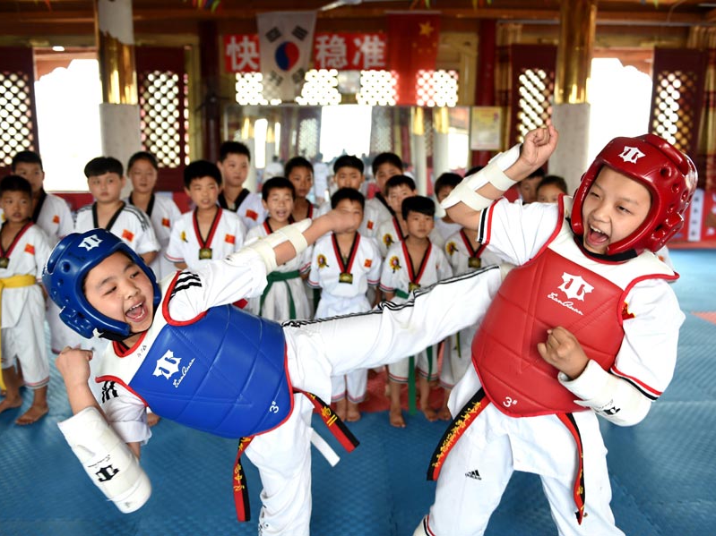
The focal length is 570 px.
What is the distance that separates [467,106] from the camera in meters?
9.39

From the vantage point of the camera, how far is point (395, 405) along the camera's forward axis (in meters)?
3.60

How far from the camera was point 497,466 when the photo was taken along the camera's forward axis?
1920 millimetres

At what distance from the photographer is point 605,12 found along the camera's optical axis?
9487mm

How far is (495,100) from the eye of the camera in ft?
31.4

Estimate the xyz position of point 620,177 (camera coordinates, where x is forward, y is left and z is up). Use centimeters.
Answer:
(156, -72, 25)

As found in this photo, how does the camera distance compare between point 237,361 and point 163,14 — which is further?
point 163,14

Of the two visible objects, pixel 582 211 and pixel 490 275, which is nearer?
pixel 582 211

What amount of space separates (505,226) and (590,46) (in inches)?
264

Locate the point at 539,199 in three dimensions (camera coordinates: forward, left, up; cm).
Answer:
(370, -117, 44)

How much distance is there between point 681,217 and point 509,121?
28.0 ft

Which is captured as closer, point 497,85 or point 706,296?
point 706,296

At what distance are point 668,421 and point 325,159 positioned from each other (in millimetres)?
6506

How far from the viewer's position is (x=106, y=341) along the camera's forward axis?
3.22m

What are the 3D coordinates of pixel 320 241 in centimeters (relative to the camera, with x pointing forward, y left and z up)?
(358, 23, 17)

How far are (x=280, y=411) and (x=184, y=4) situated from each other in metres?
8.80

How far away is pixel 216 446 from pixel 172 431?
0.36m

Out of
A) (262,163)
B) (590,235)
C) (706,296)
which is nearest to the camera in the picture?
(590,235)

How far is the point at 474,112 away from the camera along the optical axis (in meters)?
9.37

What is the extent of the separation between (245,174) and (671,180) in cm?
331

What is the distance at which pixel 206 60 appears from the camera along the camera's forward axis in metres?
9.38

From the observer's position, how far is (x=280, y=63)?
8808mm

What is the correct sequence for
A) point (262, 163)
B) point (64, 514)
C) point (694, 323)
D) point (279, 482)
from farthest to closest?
point (262, 163) > point (694, 323) > point (64, 514) > point (279, 482)
